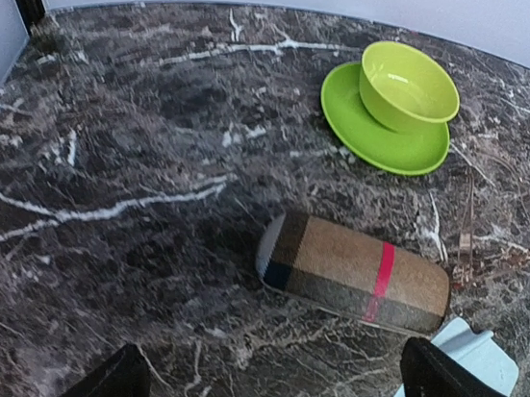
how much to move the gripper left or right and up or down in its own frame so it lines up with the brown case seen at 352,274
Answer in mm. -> To center the brown case seen at 352,274 on the tool axis, the gripper moves 54 millimetres to the right and 55 millimetres down.
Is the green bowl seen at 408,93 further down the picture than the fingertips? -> No.
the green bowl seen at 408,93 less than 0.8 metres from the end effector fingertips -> yes
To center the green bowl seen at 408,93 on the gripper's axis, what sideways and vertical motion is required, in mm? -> Move the gripper 156 millimetres to the right and 46 millimetres up.
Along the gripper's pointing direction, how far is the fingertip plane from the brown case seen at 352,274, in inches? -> 4.4 inches in the pointing direction.
